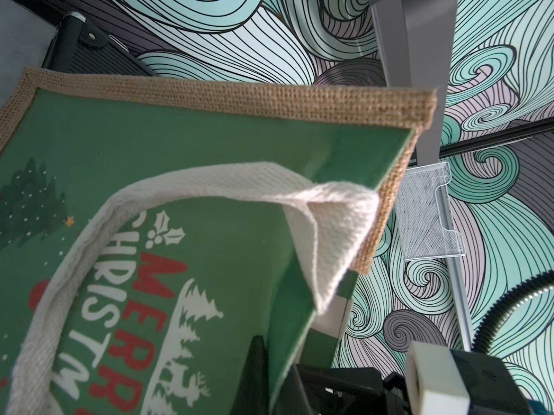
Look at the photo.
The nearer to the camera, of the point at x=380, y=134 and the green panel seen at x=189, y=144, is the point at x=380, y=134.
